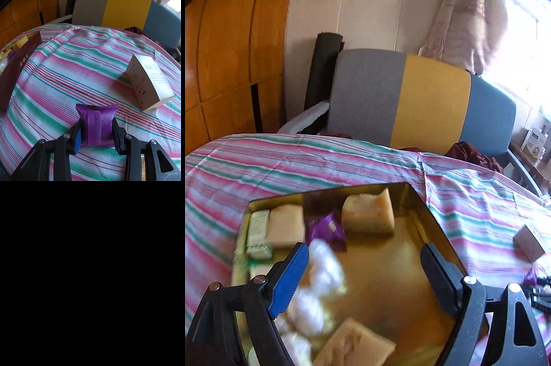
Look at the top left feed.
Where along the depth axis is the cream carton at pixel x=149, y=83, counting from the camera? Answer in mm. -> In this image, the depth of the cream carton at pixel x=149, y=83 is roughly 107 millimeters.
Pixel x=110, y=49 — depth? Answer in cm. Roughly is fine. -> The estimated depth of pixel x=110, y=49 from the camera is 21 centimeters.
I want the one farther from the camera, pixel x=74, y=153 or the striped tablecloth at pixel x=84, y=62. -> Of pixel x=74, y=153 and the striped tablecloth at pixel x=84, y=62, the one farther from the camera is the striped tablecloth at pixel x=84, y=62.
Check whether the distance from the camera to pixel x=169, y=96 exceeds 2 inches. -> yes
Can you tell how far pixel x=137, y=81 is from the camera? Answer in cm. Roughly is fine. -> From the viewpoint of this photo, pixel x=137, y=81 is 14 centimeters away.
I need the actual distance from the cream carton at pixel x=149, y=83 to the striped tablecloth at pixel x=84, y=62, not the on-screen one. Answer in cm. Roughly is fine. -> The striped tablecloth at pixel x=84, y=62 lies at a distance from the cream carton at pixel x=149, y=83 of about 14 centimeters.
